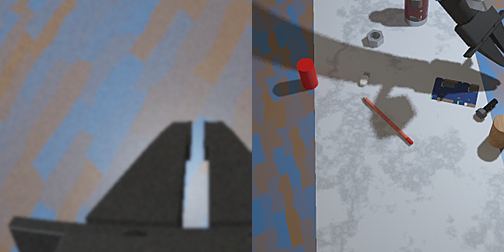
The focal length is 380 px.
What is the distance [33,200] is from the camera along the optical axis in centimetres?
27.2

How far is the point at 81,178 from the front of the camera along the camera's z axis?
258 mm

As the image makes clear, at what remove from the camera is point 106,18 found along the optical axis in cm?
28.9

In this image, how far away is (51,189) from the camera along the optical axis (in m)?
0.27

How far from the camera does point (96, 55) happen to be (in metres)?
0.28
